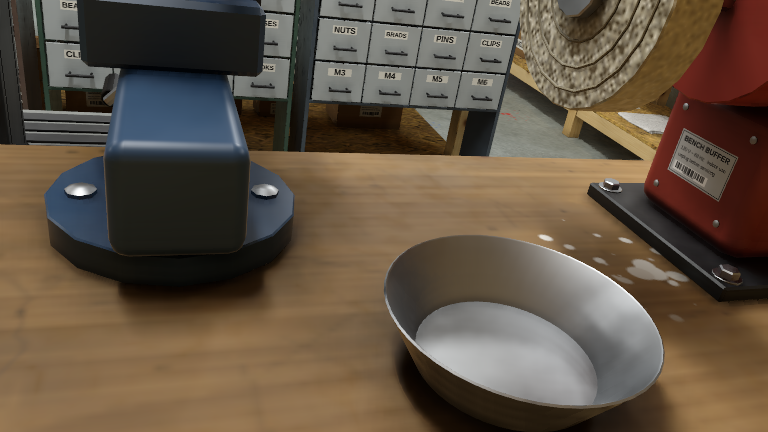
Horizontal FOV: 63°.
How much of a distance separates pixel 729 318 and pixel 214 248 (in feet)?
1.060

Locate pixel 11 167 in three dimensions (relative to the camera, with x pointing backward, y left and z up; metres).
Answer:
(-0.437, 0.258, 0.034)

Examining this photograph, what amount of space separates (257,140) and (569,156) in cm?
174.2

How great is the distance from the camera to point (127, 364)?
0.289 meters

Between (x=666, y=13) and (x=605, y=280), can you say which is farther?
(x=605, y=280)

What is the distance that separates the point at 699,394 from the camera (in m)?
0.333

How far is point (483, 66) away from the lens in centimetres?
194.3

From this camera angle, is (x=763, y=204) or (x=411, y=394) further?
(x=763, y=204)

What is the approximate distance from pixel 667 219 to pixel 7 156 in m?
0.498

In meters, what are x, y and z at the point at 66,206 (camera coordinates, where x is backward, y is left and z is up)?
(-0.365, 0.183, 0.005)

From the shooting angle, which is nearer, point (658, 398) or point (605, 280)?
point (658, 398)

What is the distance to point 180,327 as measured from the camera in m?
0.317

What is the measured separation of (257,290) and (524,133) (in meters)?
3.298

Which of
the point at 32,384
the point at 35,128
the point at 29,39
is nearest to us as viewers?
the point at 32,384

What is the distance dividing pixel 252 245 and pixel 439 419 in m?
0.146

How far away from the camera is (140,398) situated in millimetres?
273

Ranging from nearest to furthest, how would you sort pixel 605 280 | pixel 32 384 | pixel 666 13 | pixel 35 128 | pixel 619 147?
pixel 32 384
pixel 666 13
pixel 605 280
pixel 35 128
pixel 619 147

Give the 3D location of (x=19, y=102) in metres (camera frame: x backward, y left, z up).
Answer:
(-0.796, 0.459, 0.143)

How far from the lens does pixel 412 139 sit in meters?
2.519

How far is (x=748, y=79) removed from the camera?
385mm

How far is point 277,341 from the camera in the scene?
0.319m

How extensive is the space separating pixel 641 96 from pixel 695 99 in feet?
0.332

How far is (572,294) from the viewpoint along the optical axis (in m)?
0.364
